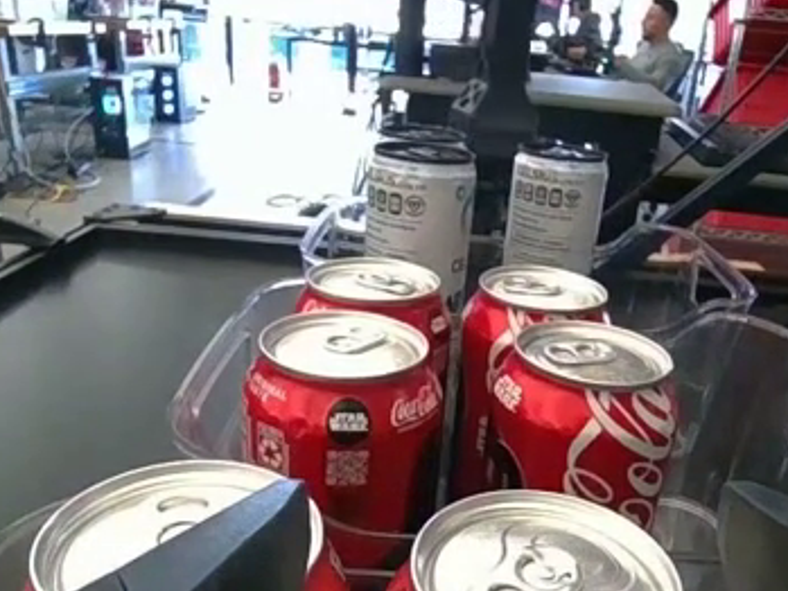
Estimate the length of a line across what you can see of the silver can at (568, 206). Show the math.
Real size ≈ 5.7 cm
Endpoints: (511, 199), (601, 210)
Size in the image = √((601 - 511)² + (210 - 199)²) = 91 px
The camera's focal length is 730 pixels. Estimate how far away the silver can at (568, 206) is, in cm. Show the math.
Distance = focal length × real size / size in the image = 730 × 5.7 / 91 = 45.7 cm
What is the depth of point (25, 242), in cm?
66.0
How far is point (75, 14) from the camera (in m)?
3.998
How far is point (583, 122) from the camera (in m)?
1.175
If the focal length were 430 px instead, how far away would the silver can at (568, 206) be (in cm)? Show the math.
Distance = focal length × real size / size in the image = 430 × 5.7 / 91 = 26.9 cm
